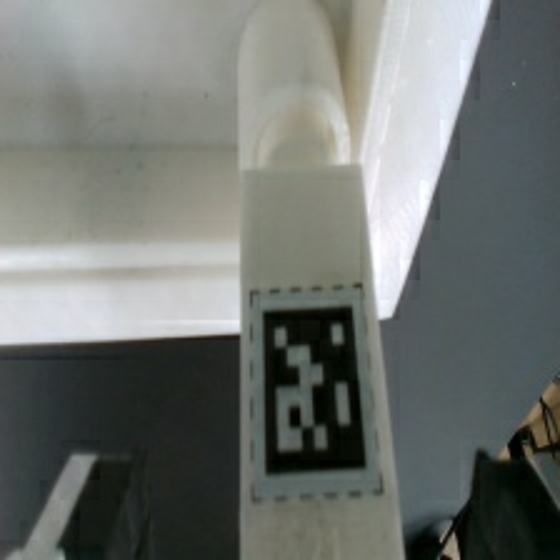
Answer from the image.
is the surface at (226, 508) nearer to camera compared to the surface at (293, 43)
Yes or no?
Answer:
No
Next: the surface at (426, 191) or the surface at (326, 193), which is closer to the camera? Reply in plain English.
Answer:
Looks like the surface at (326, 193).
Is the surface at (3, 176) in front of the surface at (221, 371), as seen from the camera? Yes or no?
Answer:
Yes
Given 0.4 m, is the surface at (146, 381) nearer the camera than that? Yes or no?
Answer:
Yes
If you stretched a string from the surface at (3, 176) straight to the surface at (221, 371), how long would it be, in meters? Round it. Reply in plain English.
Answer:
The distance is about 0.12 m.
How far from the surface at (146, 381) is the surface at (326, 193), in meters? Round it. Reply in plain English.
Answer:
It's about 0.15 m.
